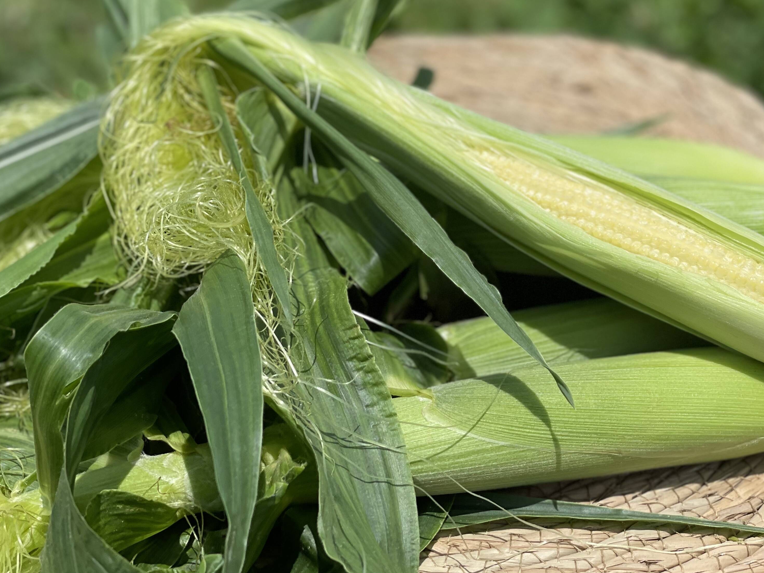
Can you tell how far the light green husk located at (622, 419) is from the camera in millimetres? Reply in plain English. -> Around 383 mm.
Find the distance between the green leaf located at (578, 511) and the camera. [millimetres] Reply in plain English. -> About 386 mm.
The long green leaf located at (395, 205) — depth in millimetres? Reply in plain English. -> It's roughly 383 mm from the lens.
Tell me if point (162, 82) is farther away than point (671, 290). -> Yes
Is the separation between point (234, 312) and the camera under 200 mm? -> No
